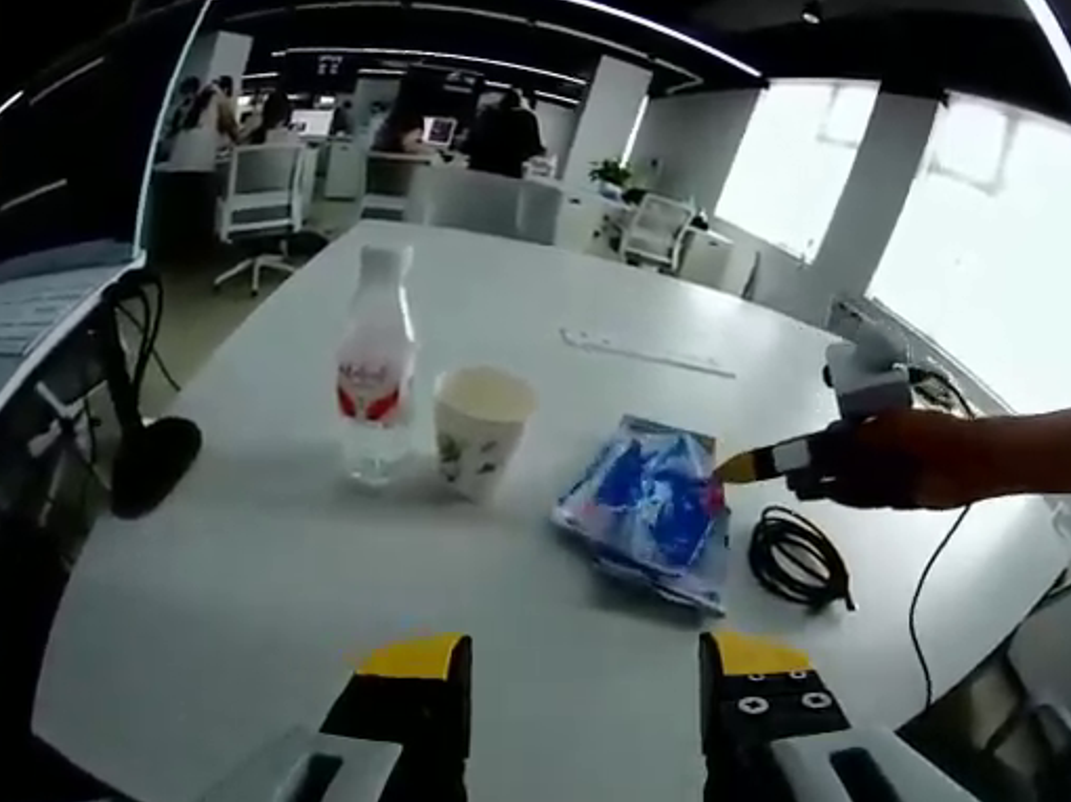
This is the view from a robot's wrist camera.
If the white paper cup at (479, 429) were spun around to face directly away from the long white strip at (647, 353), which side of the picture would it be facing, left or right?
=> Left
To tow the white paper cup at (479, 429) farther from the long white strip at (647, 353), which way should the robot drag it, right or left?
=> Left
